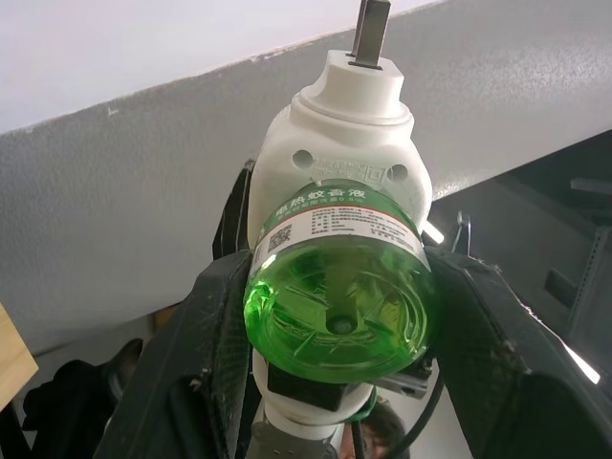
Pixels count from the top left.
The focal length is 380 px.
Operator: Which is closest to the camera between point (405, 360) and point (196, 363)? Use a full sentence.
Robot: Between point (405, 360) and point (196, 363), the one more in the foreground is point (196, 363).
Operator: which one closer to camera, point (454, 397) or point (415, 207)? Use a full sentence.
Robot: From the camera's viewpoint, the closer of point (454, 397) and point (415, 207) is point (454, 397).
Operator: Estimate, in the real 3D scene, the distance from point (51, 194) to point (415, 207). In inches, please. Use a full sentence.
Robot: Point (415, 207) lies at a distance from point (51, 194) of about 28.3 inches.
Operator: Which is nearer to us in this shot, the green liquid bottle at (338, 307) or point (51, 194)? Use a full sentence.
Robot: Of the green liquid bottle at (338, 307) and point (51, 194), the one in front from the camera's view is the green liquid bottle at (338, 307).
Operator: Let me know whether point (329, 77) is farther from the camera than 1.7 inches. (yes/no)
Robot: yes
